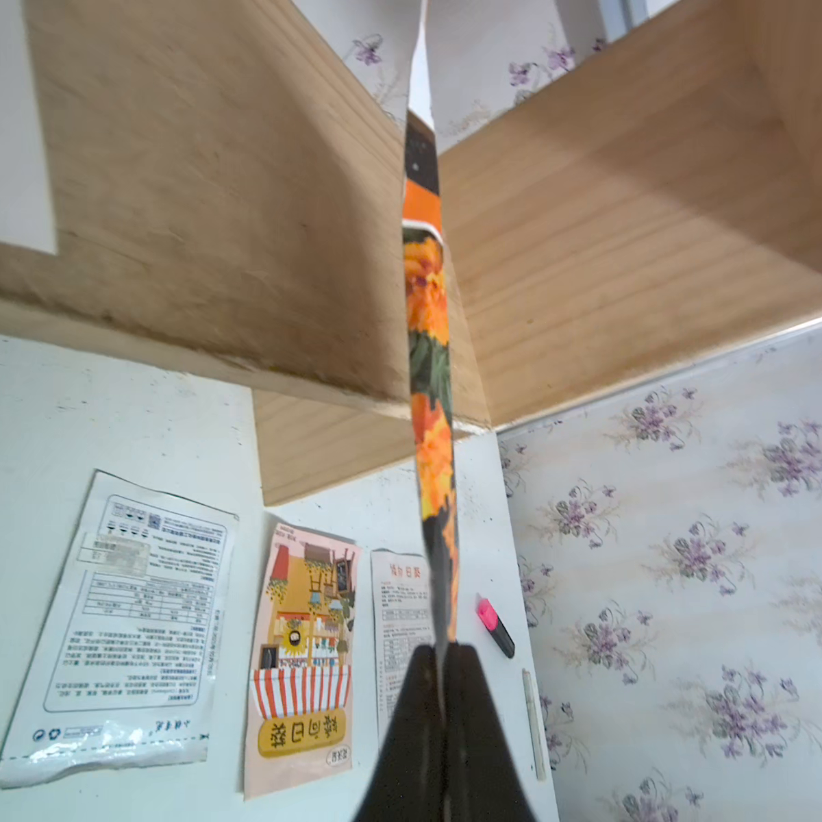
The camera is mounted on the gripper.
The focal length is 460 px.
The pink marker lies at roughly 65.4 centimetres from the camera.
The distance from the camera to the white printed packet at (114, 706) comes out to 25.8 centimetres.
distance from the white printed packet at (114, 706) to the pink marker at (489, 618) is roughly 48.1 centimetres
The white printed packet at (114, 706) is roughly 10.6 centimetres across.
